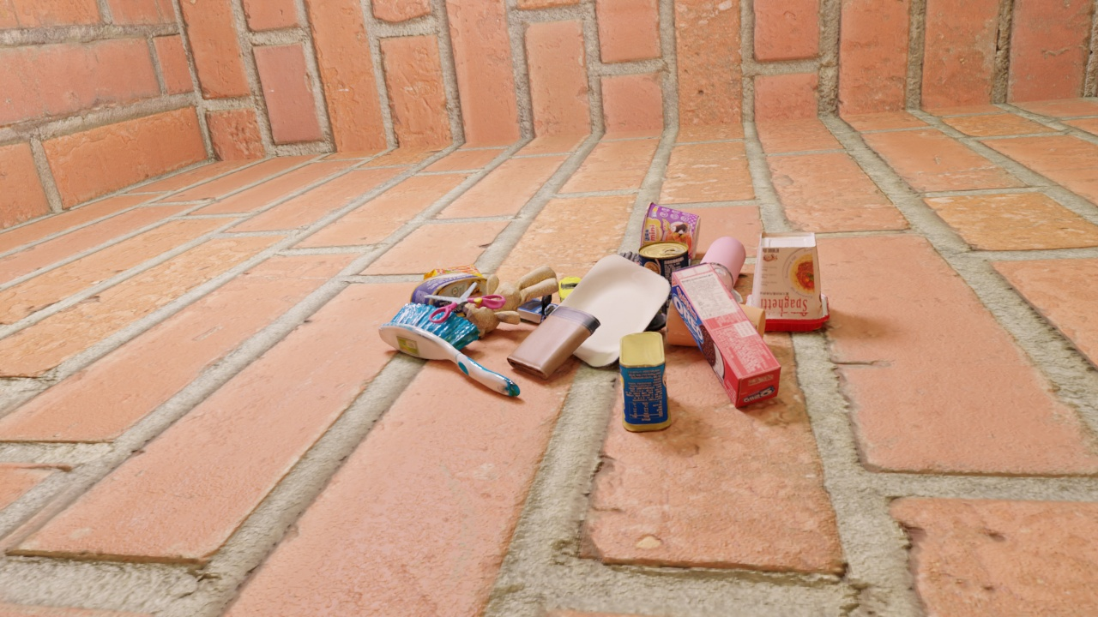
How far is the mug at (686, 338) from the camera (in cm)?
108.2
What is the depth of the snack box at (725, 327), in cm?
98.3
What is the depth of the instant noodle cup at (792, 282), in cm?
113.6
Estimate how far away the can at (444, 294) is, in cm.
128.1
